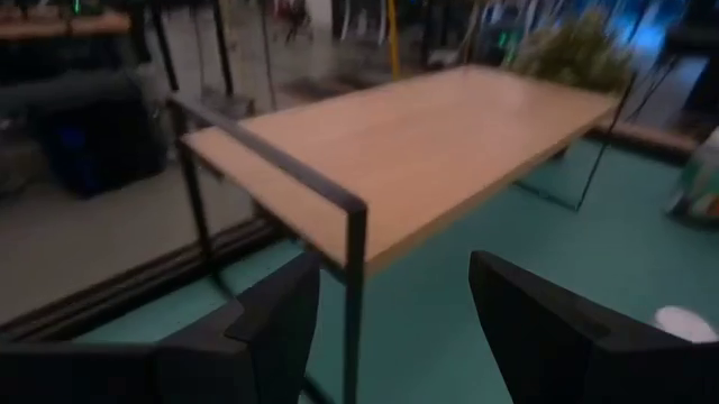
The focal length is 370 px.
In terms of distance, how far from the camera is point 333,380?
0.893ft

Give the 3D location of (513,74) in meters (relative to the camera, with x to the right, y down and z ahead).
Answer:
(0.218, -0.188, 0.522)

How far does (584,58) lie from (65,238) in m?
2.158

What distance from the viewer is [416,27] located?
416.3 centimetres

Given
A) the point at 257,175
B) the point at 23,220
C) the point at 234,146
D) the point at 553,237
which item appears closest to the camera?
the point at 257,175

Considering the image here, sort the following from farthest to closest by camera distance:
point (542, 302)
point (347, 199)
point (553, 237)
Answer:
point (553, 237) → point (347, 199) → point (542, 302)

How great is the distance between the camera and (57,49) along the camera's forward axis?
6.478ft

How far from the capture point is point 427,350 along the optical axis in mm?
296

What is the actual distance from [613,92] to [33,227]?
2.395 meters

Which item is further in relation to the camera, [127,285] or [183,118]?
[127,285]

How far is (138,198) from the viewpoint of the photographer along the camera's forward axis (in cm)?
203.6

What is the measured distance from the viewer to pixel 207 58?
319.2cm

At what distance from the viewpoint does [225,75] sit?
308.4 centimetres

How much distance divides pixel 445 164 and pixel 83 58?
2.574 meters

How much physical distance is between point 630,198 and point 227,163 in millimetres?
531

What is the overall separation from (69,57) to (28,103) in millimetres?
412

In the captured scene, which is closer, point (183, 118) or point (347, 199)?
point (347, 199)

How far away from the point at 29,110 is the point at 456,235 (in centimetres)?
226.3

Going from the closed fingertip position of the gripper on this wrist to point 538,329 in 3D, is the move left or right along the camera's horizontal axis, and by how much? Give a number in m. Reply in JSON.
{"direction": "right", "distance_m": 0.025}

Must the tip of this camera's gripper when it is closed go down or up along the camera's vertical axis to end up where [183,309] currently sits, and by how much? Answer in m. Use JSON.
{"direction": "down", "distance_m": 0.075}

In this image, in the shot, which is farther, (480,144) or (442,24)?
(442,24)

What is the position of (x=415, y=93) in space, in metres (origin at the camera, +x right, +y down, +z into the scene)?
(0.057, -0.121, 0.395)

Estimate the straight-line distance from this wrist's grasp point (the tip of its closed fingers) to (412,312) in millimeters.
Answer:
236

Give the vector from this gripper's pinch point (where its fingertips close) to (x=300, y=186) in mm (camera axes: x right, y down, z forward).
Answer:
(-47, -30, 109)

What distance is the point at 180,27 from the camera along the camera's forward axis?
2.969m

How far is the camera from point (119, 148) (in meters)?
2.047

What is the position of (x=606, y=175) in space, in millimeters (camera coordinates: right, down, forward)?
(373, -45, 553)
